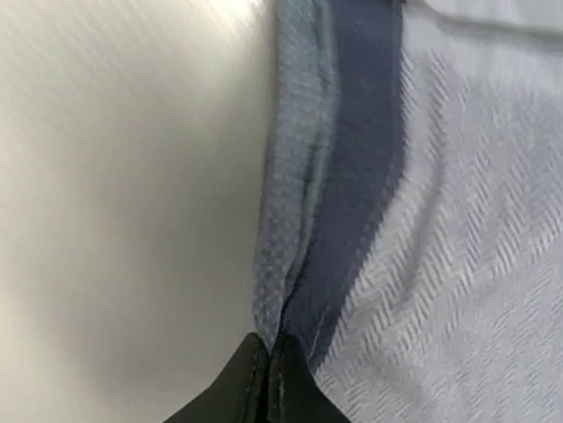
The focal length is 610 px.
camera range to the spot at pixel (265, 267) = 20 centimetres
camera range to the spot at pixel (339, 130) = 18 centimetres
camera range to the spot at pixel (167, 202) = 20 centimetres
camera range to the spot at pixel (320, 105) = 18 centimetres
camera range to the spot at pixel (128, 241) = 20 centimetres
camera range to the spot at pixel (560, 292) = 20 centimetres
